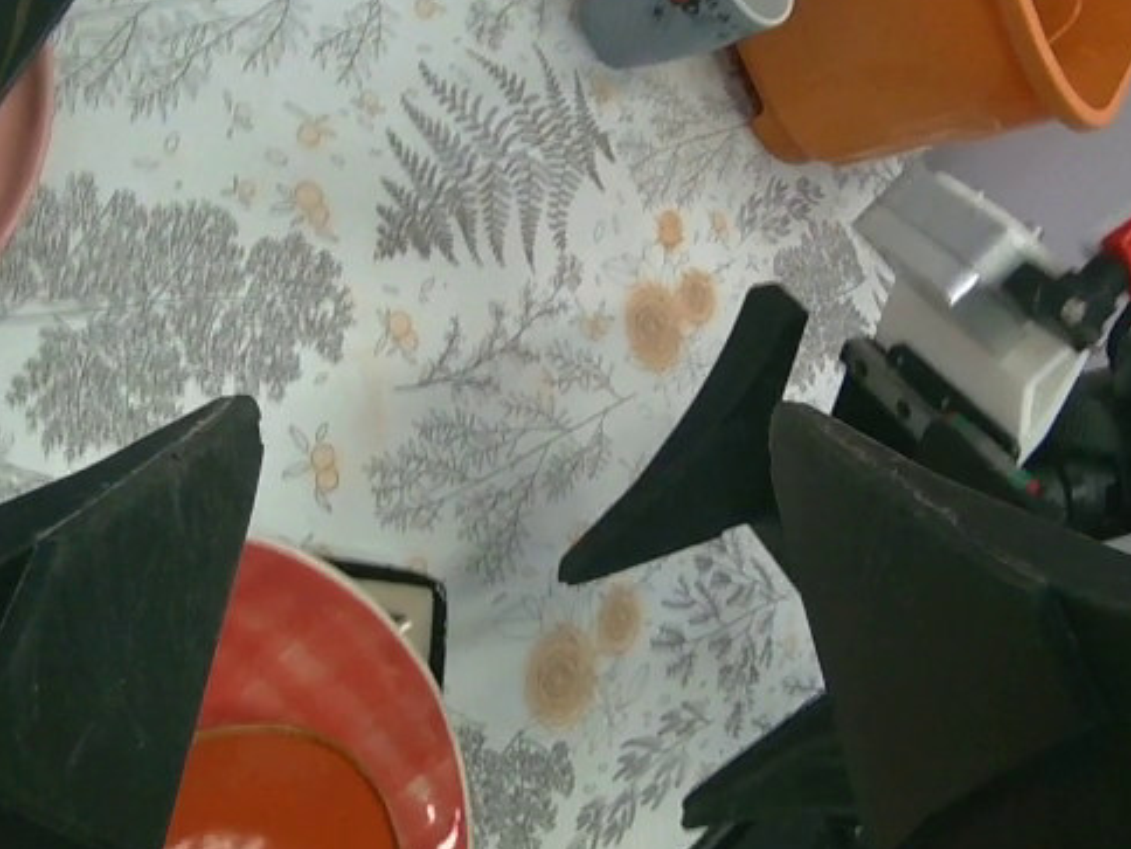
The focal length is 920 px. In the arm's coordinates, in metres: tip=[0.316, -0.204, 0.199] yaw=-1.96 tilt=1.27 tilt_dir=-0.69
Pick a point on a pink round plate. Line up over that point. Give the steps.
Pink round plate: pixel (314, 658)
Where the gripper would land: (108, 482)
Offset right in the image ≈ 0.058 m
Offset up in the image ≈ -0.052 m
Image right, in the arm's axes = (cos(yaw), sin(yaw)) = (cos(-1.96), sin(-1.96)) = (-0.379, -0.925)
Image up, in the arm's axes = (-sin(yaw), cos(yaw)) = (0.925, -0.379)
Move = offset right · image right + offset up · image up = 0.058 · (-0.379, -0.925) + (-0.052) · (0.925, -0.379) = (-0.070, -0.034) m
New position = tip + move = (0.316, -0.204) + (-0.070, -0.034) = (0.246, -0.238) m
Length of the move = √((-0.070)² + (-0.034)²) = 0.078 m
Lined up before moving (within 0.02 m)? 0.078 ≥ 0.02, so no
